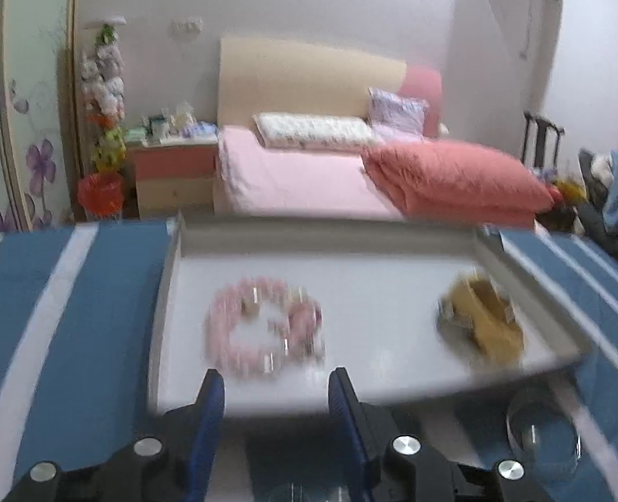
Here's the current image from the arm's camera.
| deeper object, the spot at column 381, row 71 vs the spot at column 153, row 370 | The spot at column 381, row 71. |
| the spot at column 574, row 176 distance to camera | 1.91 metres. |
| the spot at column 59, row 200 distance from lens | 1.55 metres. |
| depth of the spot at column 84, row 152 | 1.76 metres. |
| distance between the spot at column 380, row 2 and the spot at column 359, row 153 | 1.12 metres. |
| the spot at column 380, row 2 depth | 1.87 metres. |
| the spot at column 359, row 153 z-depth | 1.82 metres. |
